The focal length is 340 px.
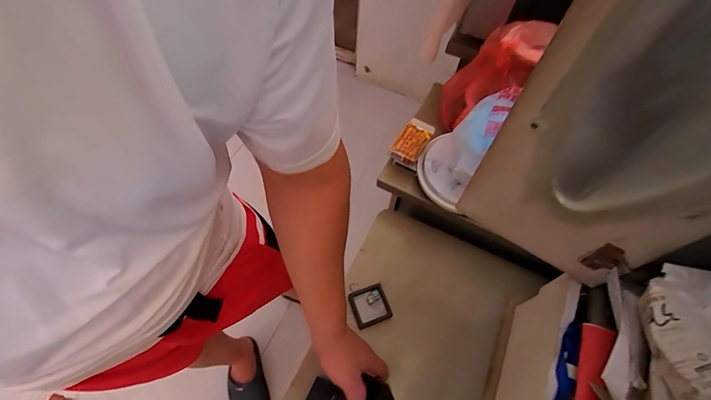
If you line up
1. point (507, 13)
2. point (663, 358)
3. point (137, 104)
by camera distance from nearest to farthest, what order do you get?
point (137, 104), point (663, 358), point (507, 13)

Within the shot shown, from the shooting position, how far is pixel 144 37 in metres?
0.144

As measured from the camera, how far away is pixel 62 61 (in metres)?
0.135

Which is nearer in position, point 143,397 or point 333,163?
point 333,163

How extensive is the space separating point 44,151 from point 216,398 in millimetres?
1255

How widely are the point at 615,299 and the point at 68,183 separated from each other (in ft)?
1.805

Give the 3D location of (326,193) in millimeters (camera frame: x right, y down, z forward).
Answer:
(-31, -7, 361)

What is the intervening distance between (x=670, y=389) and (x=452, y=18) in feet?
2.300

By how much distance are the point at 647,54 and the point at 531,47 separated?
0.341m

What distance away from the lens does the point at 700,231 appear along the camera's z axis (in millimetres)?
327

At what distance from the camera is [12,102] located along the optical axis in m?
0.133

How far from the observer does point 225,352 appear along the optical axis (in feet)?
3.154

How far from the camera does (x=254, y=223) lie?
574 millimetres

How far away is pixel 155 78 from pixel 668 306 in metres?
0.486

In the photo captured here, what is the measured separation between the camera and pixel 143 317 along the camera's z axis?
11.93 inches

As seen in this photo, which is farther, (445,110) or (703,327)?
(445,110)

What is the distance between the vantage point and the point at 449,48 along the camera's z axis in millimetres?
844

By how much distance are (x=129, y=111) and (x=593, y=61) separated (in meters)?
0.424

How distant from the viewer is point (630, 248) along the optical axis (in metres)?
0.390

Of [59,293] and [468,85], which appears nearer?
[59,293]

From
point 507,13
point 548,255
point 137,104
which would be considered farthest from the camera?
point 507,13

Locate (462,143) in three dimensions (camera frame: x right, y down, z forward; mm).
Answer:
(186, -98, 586)

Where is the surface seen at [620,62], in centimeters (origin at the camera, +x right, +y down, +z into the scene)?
(24.7, -12.8, 31.6)
